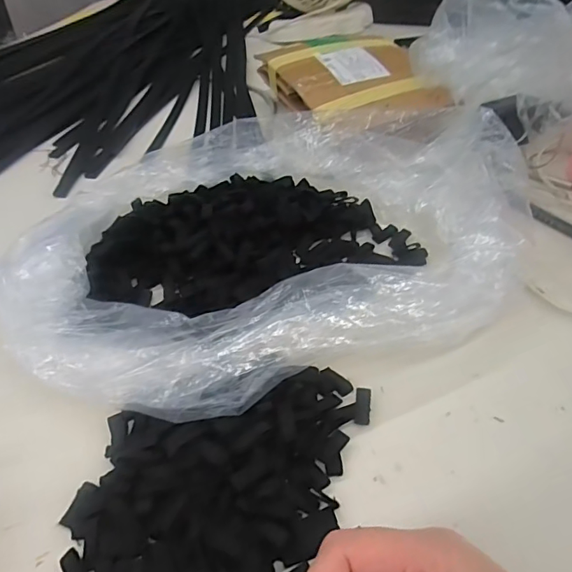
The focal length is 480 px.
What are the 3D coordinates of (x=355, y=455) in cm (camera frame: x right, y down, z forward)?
(4.3, 10.6, 30.3)

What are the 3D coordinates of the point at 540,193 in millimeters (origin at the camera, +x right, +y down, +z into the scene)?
(265, -96, 502)

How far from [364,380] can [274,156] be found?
0.27 m

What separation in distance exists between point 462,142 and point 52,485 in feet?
1.43

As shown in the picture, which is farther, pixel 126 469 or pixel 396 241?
pixel 396 241

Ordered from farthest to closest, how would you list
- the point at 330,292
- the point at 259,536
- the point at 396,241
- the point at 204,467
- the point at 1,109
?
the point at 1,109 > the point at 396,241 > the point at 330,292 > the point at 204,467 > the point at 259,536

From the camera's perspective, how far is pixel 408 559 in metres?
0.17

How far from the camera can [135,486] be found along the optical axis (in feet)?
0.91

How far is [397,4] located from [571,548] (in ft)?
4.15

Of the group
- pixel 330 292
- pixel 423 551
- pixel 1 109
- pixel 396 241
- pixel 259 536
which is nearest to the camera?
pixel 423 551

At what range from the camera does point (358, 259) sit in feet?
1.45

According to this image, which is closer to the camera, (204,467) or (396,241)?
(204,467)

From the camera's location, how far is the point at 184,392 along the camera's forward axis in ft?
0.97

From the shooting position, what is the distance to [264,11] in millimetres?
1055

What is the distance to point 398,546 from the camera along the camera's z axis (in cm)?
17.1

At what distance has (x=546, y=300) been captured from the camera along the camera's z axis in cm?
39.0

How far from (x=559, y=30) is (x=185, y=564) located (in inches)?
22.99

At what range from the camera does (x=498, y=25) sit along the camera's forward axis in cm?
53.1

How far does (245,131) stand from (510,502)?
1.333ft

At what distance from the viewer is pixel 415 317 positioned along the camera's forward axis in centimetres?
32.2

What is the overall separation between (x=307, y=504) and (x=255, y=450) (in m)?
0.04

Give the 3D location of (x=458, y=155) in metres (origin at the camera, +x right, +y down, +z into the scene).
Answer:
(0.164, -0.123, 0.456)
